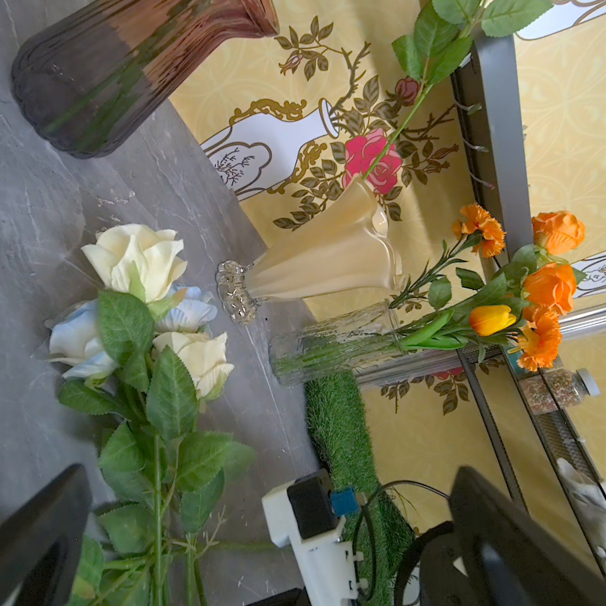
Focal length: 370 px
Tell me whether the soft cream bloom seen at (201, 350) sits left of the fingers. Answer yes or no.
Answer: yes
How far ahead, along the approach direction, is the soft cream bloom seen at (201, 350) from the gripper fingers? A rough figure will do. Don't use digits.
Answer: eighteen centimetres
